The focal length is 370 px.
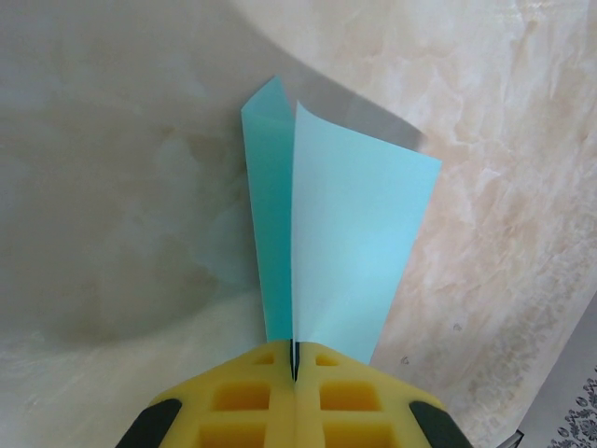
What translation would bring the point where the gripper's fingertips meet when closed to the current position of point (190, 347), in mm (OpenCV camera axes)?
(-31, 2, 15)

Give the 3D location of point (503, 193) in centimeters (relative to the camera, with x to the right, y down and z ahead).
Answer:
(11.6, -1.8, 20.1)

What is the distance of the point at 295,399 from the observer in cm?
6.4

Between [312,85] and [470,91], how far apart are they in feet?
0.267

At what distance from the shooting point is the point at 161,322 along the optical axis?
0.099 meters

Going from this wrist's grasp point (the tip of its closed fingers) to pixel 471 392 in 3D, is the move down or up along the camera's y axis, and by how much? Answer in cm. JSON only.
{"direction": "down", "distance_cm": 11.0}

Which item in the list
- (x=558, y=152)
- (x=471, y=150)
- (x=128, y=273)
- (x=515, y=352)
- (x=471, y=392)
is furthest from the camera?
(x=515, y=352)

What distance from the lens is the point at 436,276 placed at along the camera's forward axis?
0.621 feet

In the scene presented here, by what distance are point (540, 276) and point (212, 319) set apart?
31.2 cm

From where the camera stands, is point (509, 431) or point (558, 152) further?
point (509, 431)

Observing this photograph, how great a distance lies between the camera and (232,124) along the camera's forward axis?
0.295 ft

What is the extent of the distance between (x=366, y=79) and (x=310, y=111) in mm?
22

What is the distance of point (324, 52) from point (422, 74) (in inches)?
1.75

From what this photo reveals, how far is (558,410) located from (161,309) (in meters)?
0.735

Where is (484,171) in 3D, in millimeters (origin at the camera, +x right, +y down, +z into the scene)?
(94, -27, 177)

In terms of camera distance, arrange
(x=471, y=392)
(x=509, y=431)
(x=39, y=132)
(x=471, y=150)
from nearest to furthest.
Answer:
(x=39, y=132)
(x=471, y=150)
(x=471, y=392)
(x=509, y=431)

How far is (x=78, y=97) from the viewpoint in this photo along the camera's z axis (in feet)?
0.226

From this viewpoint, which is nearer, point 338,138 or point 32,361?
point 32,361

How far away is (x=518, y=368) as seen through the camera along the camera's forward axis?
1.302 ft

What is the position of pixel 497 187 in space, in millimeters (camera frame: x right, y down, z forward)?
(109, -21, 193)

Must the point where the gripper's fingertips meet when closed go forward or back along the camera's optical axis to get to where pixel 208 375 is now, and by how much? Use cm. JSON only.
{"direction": "back", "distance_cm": 2.1}

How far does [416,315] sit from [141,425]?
163 millimetres

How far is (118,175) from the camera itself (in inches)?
3.09

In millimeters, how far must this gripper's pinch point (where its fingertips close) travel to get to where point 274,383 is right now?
25

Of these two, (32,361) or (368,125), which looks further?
(368,125)

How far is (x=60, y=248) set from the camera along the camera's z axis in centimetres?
7.7

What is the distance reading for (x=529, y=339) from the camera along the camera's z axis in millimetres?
380
